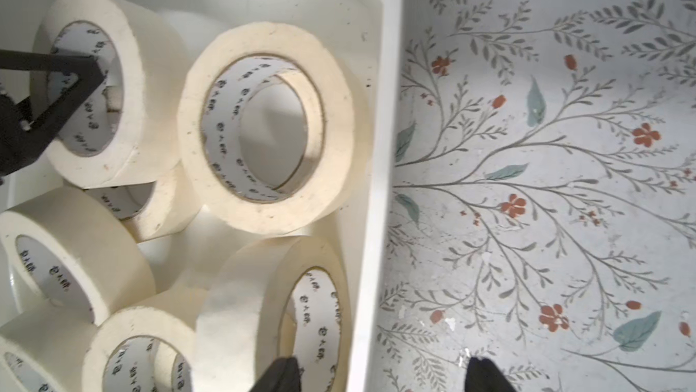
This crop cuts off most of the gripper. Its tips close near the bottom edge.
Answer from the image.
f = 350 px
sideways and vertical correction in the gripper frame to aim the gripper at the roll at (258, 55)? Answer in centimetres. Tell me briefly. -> Move 7.6 centimeters to the left and 5.8 centimeters up.
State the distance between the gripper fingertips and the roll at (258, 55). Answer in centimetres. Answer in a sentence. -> The Euclidean distance from the gripper fingertips to the roll at (258, 55) is 17.7 centimeters.
